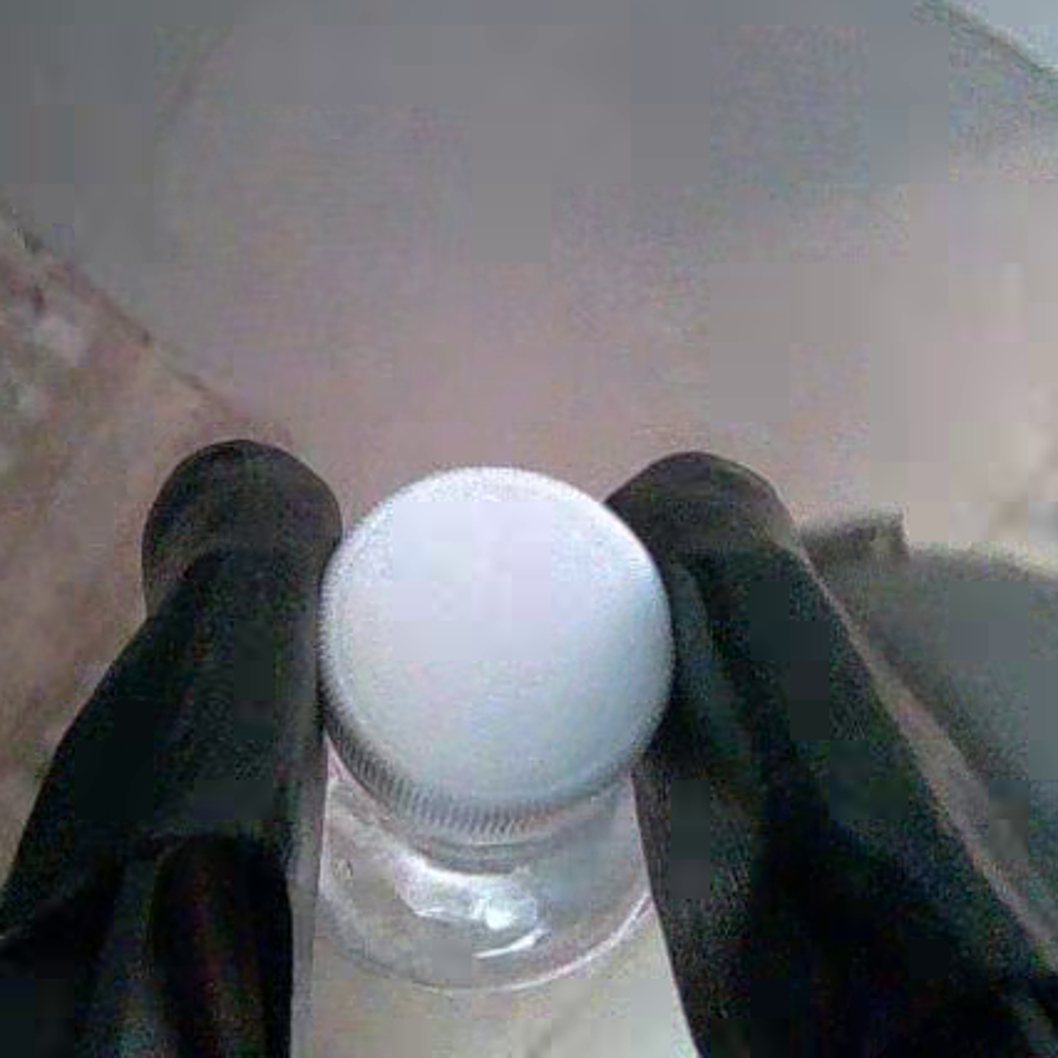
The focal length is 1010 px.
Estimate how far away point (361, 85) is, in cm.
63.9
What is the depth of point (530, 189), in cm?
62.4
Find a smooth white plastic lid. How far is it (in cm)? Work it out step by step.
Position in the image: (495, 609)
Endpoints: (496, 470), (496, 818)
Size in pixels = 818 − 470 = 348 px
Actual size ≈ 2.8 cm
Depth = focal length × actual size / size in pixels = 1010 × 2.8 / 348 = 8.1 cm
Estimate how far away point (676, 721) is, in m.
0.075
